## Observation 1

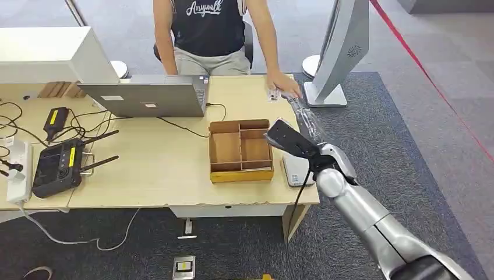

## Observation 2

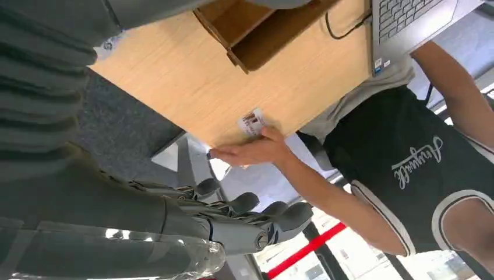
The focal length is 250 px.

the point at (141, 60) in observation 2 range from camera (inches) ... 12.9
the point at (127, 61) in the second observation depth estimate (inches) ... 12.6
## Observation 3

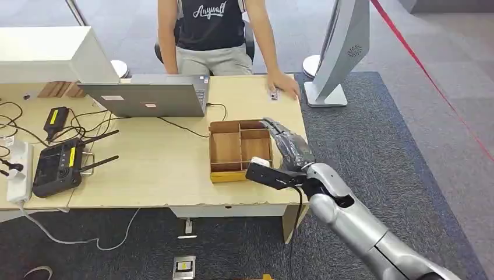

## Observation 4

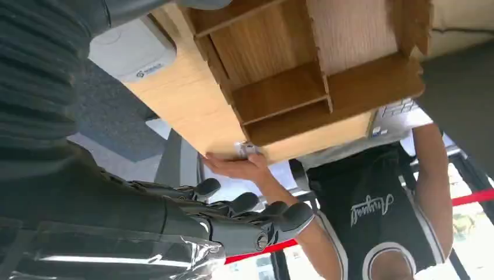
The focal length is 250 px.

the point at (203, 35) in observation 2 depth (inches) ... 13.5
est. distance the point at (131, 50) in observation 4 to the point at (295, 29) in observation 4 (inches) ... 7.0
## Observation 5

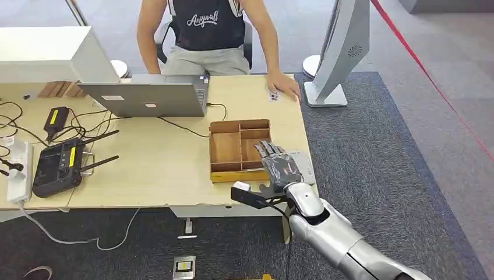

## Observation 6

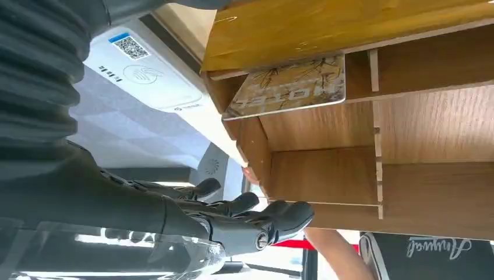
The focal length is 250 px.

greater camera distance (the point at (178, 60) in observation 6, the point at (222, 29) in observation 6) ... point at (178, 60) in observation 6
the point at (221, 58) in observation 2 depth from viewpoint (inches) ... 14.9
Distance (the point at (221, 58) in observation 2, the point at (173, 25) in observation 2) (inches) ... 3.3
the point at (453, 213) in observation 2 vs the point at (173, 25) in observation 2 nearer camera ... point at (173, 25) in observation 2
